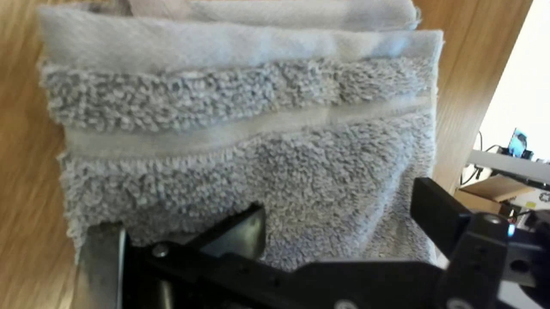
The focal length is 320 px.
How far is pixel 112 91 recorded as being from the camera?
3.78 inches

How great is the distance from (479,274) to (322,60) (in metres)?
0.09

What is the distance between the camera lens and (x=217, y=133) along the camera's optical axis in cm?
11.4

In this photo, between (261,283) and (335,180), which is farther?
(335,180)

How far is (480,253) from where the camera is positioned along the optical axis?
8.7 cm

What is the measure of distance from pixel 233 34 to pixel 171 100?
31 millimetres

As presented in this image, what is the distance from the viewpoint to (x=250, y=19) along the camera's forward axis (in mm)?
115

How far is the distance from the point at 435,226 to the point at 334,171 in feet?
0.16

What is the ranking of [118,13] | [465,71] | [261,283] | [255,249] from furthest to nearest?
[465,71] → [255,249] → [118,13] → [261,283]

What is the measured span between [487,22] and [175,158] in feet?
0.66

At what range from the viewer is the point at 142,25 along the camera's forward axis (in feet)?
0.31

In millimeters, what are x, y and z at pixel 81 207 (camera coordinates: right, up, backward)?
(-62, -17, -101)

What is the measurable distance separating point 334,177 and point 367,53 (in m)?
0.05

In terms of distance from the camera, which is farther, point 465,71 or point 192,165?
point 465,71

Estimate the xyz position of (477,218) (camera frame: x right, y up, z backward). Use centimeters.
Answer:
(7.2, -2.3, -11.2)

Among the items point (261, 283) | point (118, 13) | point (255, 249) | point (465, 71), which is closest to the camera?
point (261, 283)

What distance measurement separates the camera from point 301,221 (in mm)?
135

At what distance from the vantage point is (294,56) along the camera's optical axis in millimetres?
121

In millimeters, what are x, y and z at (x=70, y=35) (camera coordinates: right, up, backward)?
(-59, 34, -90)

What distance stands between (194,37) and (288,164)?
2.27 inches

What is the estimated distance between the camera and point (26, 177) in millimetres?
94

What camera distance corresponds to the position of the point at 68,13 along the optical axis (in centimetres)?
8.8

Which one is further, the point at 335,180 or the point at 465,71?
the point at 465,71
